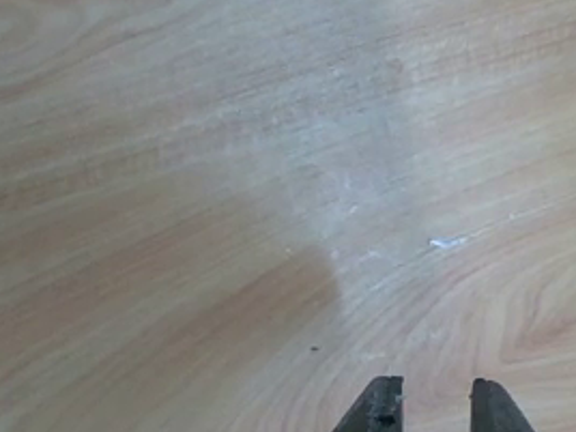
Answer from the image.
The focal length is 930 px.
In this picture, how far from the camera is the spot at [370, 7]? Somewhere near 16.1 centimeters.
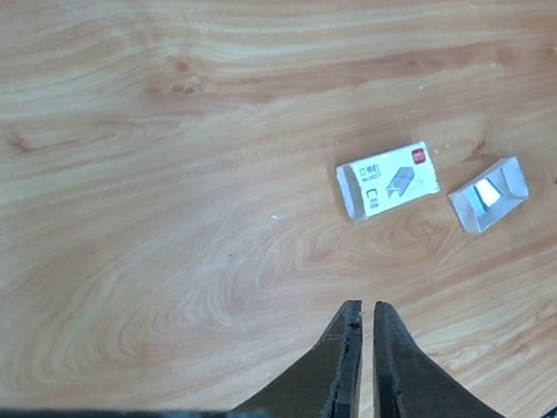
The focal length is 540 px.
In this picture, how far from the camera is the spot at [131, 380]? Somewhere near 25.4 centimeters.
